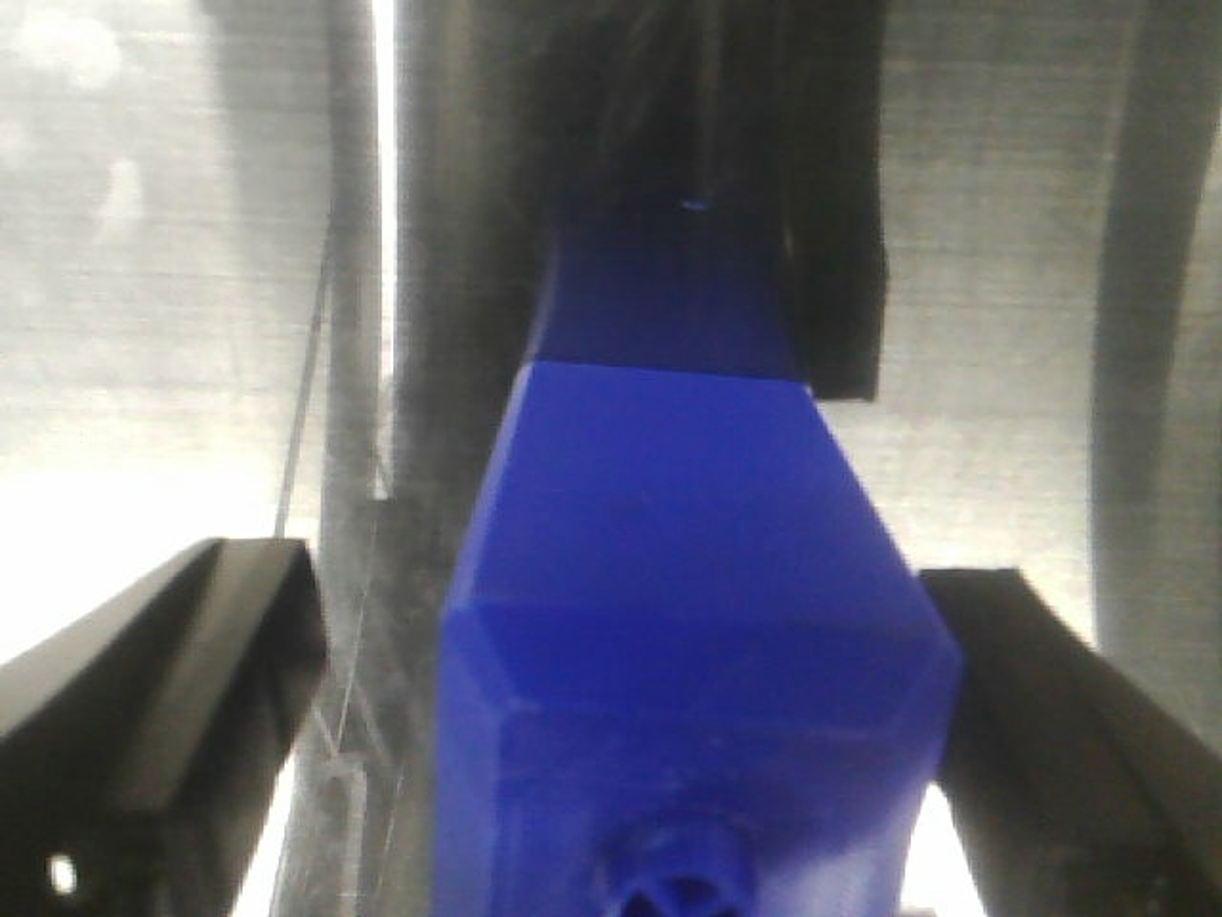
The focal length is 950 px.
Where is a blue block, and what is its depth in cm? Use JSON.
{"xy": [701, 663], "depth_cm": 7.9}
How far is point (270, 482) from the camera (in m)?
0.152
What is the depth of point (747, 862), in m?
0.079
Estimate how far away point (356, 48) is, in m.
0.128
